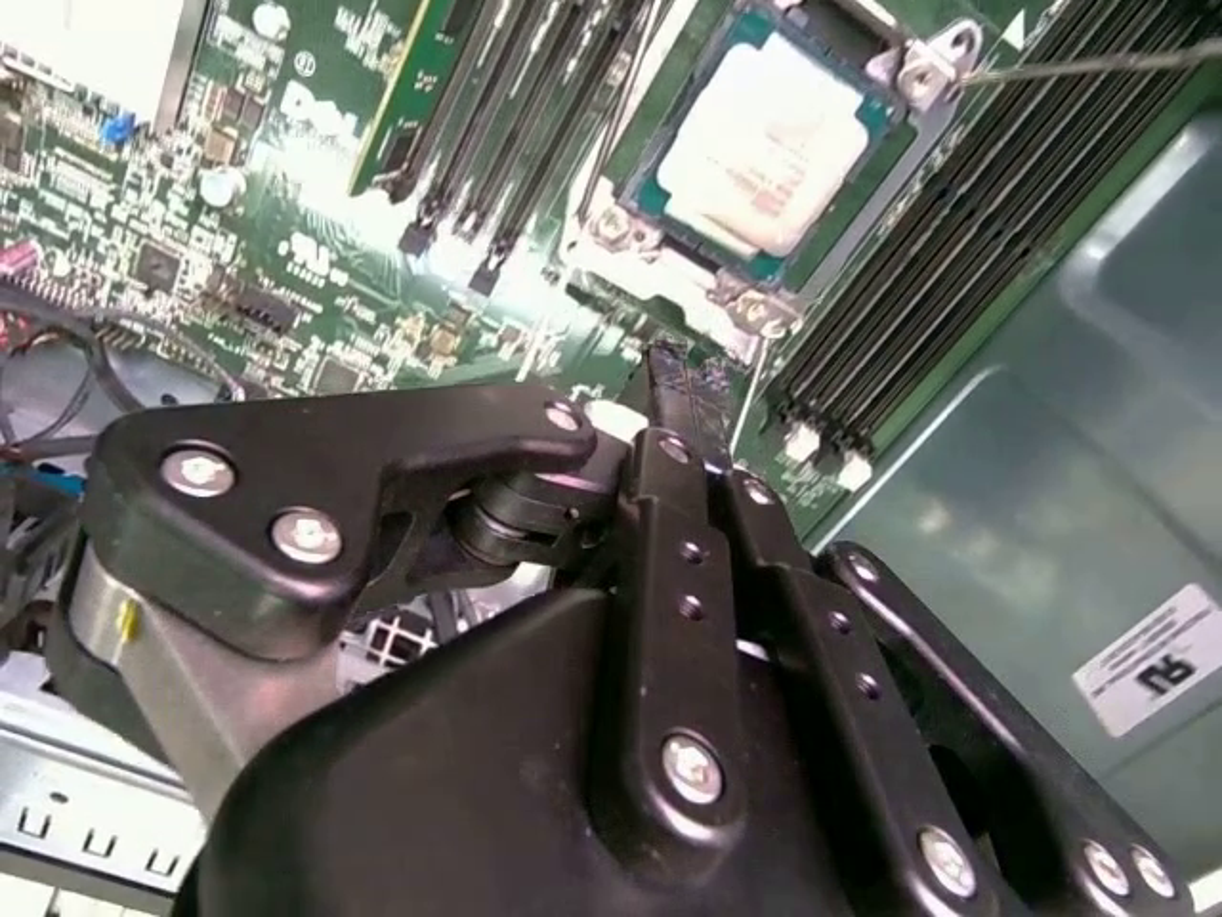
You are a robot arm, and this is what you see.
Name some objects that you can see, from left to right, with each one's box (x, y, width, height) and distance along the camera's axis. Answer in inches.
1. green motherboard: [0, 0, 1073, 399], 8.1 in
2. black memory slot: [380, 0, 120, 203], 7.7 in
3. black memory slot: [416, 0, 132, 233], 7.9 in
4. black memory slot: [458, 0, 128, 239], 7.4 in

